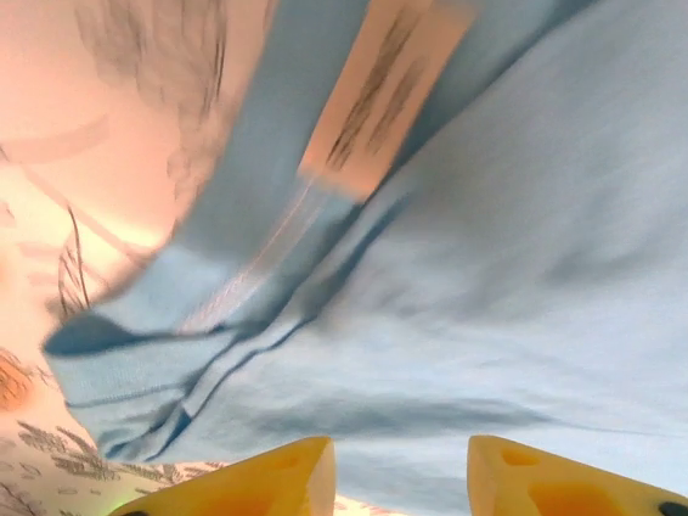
Determine the left-right offset of the blue cloth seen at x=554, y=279 from the fingertips.
Seen from the wrist camera, the blue cloth is offset from the fingertips by 4.0 centimetres right.
Up or down, and how much, to bring the fingers in line with the blue cloth in the wrist camera picture?
According to the wrist camera, the blue cloth sits relative to the claw's center line at 2.0 centimetres up.
Tell me how much farther the gripper must advance to line up with the blue cloth.
In the gripper's forward direction, the gap from the tips to the blue cloth measures 4.1 centimetres.
